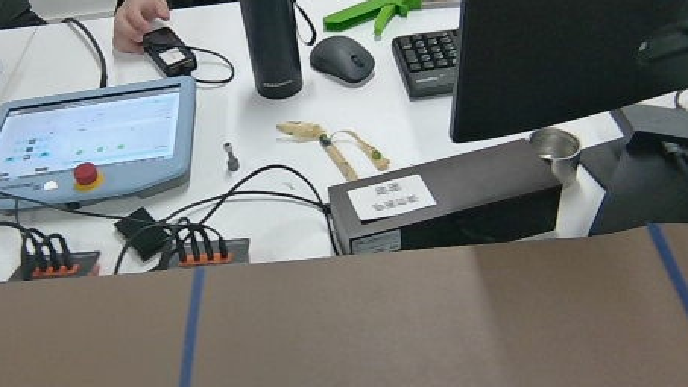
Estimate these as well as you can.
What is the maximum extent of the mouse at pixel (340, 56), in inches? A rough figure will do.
4
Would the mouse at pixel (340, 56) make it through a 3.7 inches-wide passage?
yes
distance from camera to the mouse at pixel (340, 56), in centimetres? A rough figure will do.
101
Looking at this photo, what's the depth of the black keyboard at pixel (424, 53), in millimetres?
1003
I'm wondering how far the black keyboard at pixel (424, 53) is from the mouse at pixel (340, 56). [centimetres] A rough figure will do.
12
